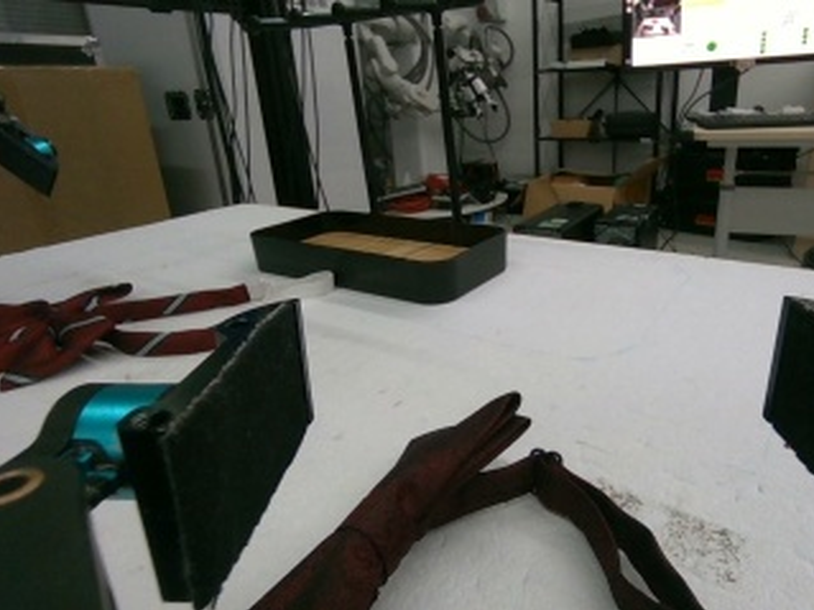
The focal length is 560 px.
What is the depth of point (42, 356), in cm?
30.3
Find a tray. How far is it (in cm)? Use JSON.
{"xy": [376, 259], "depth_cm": 37.7}
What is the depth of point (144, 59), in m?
2.183
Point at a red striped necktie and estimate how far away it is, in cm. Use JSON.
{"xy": [19, 340], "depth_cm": 32.3}
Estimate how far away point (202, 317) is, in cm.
36.4
